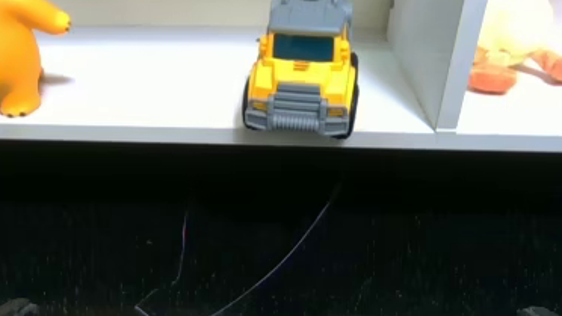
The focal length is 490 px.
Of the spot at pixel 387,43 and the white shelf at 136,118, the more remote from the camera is the spot at pixel 387,43.
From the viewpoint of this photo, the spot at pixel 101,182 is 40.4 cm away.
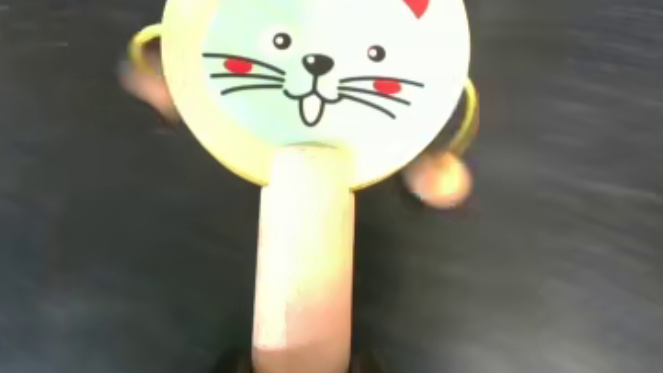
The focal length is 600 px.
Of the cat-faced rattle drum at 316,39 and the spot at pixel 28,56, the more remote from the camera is the spot at pixel 28,56.
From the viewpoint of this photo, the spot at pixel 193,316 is 14.2 cm away.
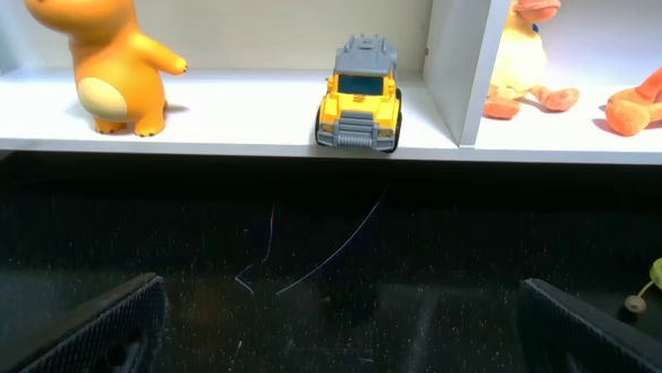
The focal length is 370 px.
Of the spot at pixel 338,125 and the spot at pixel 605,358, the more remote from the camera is the spot at pixel 338,125.
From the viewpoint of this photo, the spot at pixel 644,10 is 39.8 cm away.
